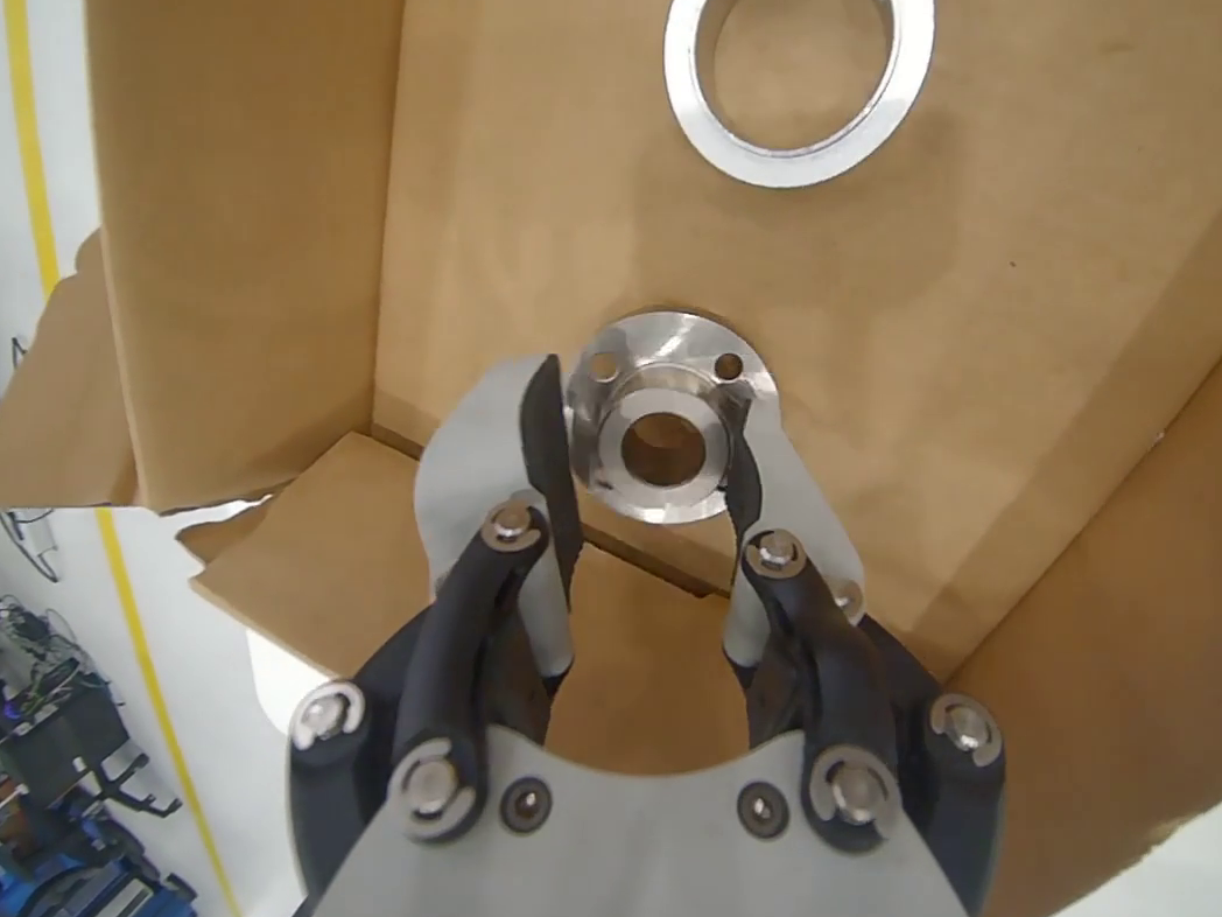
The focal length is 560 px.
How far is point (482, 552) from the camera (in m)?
0.083
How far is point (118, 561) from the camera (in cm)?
174.8
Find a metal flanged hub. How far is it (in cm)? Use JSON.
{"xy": [648, 441], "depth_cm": 13.4}
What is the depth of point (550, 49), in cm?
12.6
